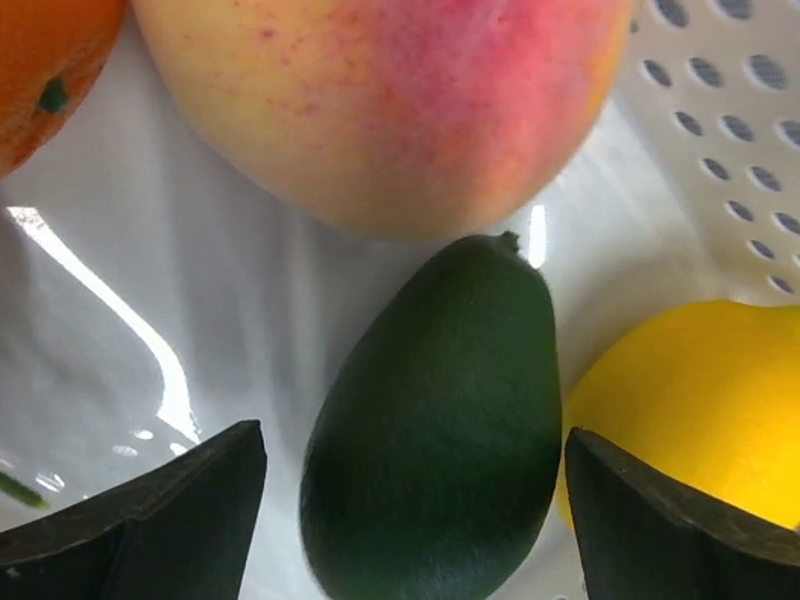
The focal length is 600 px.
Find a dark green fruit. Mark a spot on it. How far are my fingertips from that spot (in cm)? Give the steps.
Where the fingertips would meet: at (413, 434), depth ≈ 14.9 cm
Dark green fruit: at (433, 448), depth ≈ 12.0 cm
Forward = object depth - fingertip depth = 12.0 - 14.9 = -2.9 cm
Right of the fingertips ≈ 0.4 cm
Down from the fingertips ≈ 0.0 cm
Straight-line distance = √(forward² + right² + down²) = √((-2.9)² + 0.4² + 0.0²) = 2.9 cm
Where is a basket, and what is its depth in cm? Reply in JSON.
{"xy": [741, 173], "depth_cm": 13.3}
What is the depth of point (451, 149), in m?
0.080
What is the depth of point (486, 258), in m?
0.131
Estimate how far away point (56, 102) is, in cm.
9.0
